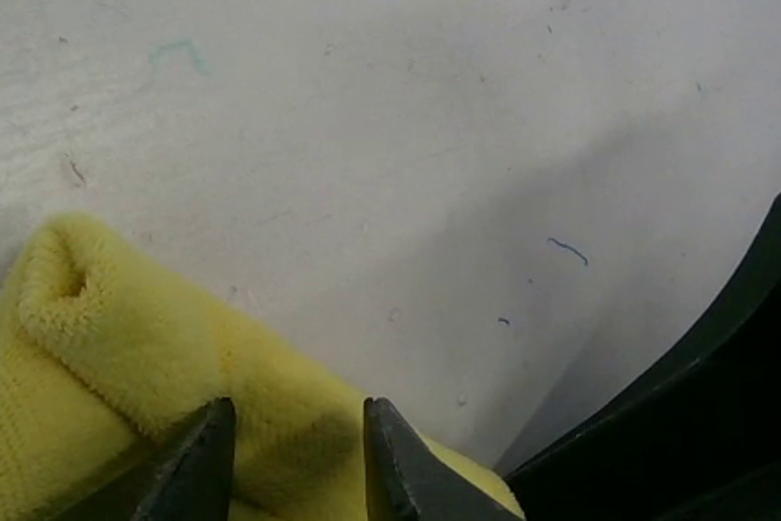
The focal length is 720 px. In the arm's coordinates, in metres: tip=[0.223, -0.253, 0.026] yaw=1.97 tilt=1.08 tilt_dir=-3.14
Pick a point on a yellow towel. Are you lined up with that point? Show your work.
Yellow towel: at (102, 346)
Going straight down, the gripper lands at: (290, 410)
Error right in the picture ≈ -0.042 m
Error up in the picture ≈ 0.012 m
Picture right, in the arm's axes = (cos(yaw), sin(yaw)) = (cos(1.97), sin(1.97)) = (-0.389, 0.921)
Picture up, in the arm's axes = (-sin(yaw), cos(yaw)) = (-0.921, -0.389)
Move = error right * picture right + error up * picture up = -0.042 * (-0.389, 0.921) + 0.012 * (-0.921, -0.389) = (0.005, -0.043) m
Goal = tip + move = (0.223, -0.253) + (0.005, -0.043) = (0.228, -0.296) m
Distance to move = sqrt(0.005^2 + (-0.043)^2) = 0.043 m
Lined up (within 0.02 m)? 0.043 >= 0.02, so no
